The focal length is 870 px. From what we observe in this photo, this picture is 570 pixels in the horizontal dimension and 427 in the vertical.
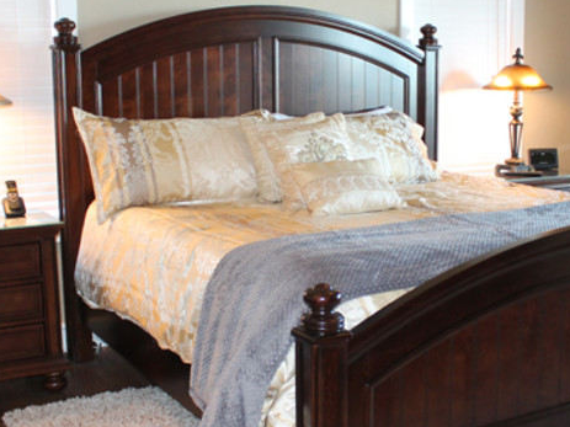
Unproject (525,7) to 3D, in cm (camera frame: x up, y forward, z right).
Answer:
(114, 478, 133)

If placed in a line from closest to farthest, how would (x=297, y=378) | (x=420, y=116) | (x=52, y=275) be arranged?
1. (x=297, y=378)
2. (x=52, y=275)
3. (x=420, y=116)

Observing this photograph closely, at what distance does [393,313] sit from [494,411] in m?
0.47

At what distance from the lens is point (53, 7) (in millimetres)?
3662

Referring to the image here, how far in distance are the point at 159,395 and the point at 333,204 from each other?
96cm

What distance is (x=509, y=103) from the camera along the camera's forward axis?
4.80 metres

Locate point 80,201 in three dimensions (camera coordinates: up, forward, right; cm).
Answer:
(5, 364, -84)

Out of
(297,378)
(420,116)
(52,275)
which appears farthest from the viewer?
(420,116)

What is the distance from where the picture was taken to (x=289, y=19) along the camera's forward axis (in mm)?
3980

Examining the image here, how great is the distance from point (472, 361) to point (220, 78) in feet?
6.76

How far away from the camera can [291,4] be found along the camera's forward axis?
13.5 ft

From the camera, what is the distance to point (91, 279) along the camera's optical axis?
3457mm

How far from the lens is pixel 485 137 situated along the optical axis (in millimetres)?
4772

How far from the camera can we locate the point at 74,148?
361 centimetres

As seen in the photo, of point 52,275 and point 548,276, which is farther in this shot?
point 52,275

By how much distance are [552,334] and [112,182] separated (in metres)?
1.77

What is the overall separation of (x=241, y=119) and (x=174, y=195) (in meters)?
0.51

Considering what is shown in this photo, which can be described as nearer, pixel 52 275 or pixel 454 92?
pixel 52 275

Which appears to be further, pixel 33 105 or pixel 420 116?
pixel 420 116

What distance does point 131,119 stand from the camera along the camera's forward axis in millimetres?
3641

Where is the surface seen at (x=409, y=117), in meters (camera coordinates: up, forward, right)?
(0.47, 4.21, 0.60)

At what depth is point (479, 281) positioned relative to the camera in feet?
7.14

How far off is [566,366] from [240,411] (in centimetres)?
93
